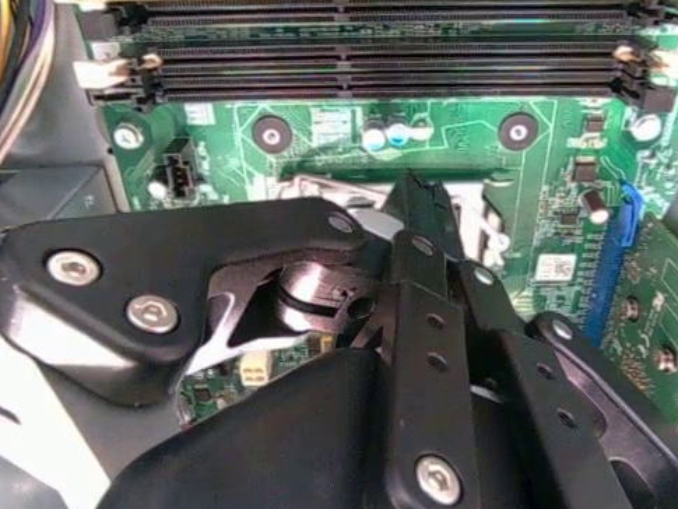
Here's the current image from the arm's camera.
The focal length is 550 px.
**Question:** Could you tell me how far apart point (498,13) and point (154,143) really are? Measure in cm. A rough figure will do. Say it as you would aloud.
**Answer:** Eleven centimetres

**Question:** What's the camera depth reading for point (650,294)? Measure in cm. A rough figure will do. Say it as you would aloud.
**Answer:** Sixteen centimetres

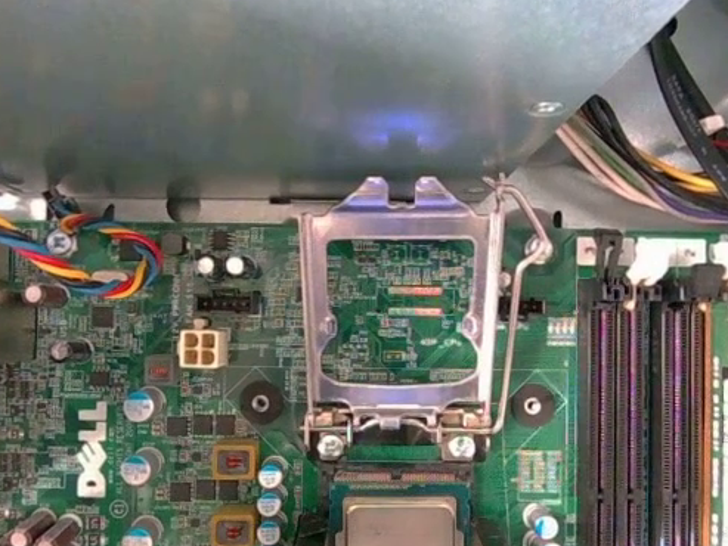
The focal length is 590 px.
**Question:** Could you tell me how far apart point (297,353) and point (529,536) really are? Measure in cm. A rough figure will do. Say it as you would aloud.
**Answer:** Eight centimetres

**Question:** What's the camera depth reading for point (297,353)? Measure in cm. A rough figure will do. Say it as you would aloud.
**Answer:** Sixteen centimetres

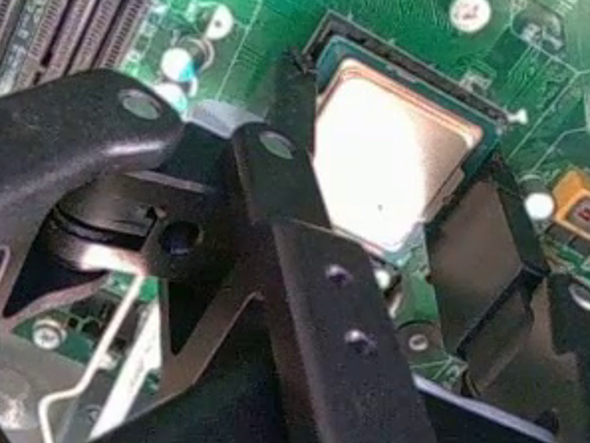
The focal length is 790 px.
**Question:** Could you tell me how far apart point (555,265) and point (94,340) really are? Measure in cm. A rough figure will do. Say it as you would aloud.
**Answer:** Eleven centimetres

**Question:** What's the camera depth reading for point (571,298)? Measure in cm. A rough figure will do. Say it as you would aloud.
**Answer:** Twelve centimetres

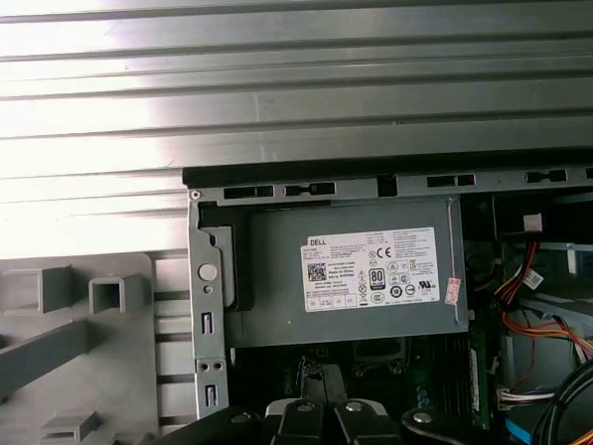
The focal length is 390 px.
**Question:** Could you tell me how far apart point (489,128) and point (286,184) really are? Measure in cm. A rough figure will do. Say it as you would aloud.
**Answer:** Twenty-seven centimetres

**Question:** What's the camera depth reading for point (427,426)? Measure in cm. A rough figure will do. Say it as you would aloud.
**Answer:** Ten centimetres

